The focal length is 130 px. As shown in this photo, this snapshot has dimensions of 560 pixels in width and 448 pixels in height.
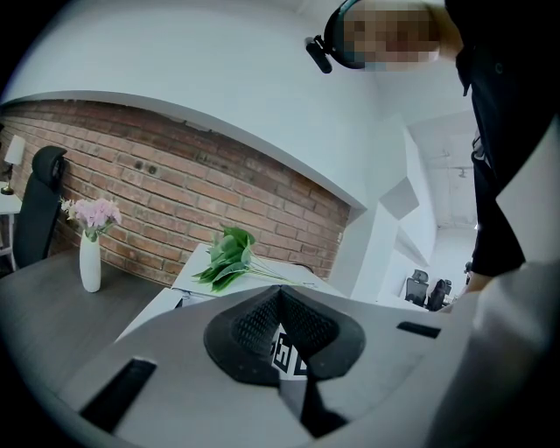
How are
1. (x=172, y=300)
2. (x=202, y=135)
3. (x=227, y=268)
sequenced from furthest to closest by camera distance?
(x=202, y=135) → (x=227, y=268) → (x=172, y=300)

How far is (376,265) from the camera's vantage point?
70.4 centimetres

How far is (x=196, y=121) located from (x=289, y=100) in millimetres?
385

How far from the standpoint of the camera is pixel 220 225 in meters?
0.512

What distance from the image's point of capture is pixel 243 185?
53.4 cm

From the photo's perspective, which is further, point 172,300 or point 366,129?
point 366,129

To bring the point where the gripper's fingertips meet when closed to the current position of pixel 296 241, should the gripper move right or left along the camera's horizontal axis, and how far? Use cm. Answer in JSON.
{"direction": "right", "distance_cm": 7.7}

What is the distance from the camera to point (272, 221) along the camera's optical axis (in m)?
0.603

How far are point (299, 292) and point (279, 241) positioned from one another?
531mm

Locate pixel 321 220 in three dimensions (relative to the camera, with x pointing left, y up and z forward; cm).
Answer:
(-23.6, 1.3, 72.2)

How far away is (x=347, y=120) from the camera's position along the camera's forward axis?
59.7 cm

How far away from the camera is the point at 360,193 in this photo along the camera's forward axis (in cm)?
66.1

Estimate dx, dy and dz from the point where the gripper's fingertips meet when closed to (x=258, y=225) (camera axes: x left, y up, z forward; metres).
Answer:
(0.101, 0.041, 0.468)

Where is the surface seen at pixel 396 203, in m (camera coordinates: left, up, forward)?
(-0.744, 0.121, 0.672)

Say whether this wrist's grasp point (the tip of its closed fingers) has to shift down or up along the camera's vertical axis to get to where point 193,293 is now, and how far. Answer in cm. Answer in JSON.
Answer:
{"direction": "down", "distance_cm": 5.7}

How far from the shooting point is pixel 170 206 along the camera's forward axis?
42.2 cm

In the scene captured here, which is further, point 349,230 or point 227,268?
point 349,230

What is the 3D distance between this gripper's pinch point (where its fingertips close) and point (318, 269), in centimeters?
71.6

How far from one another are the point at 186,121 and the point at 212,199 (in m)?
0.358

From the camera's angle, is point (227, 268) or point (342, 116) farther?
point (342, 116)

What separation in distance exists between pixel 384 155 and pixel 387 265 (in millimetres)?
753

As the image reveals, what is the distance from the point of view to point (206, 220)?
0.486m

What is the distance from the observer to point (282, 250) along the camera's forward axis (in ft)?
2.088

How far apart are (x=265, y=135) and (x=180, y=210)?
0.426 metres

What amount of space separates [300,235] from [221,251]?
1.689 ft

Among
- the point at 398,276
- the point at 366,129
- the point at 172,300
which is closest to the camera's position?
the point at 172,300

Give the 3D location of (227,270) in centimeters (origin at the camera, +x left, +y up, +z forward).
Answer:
(8.9, -8.3, 20.9)
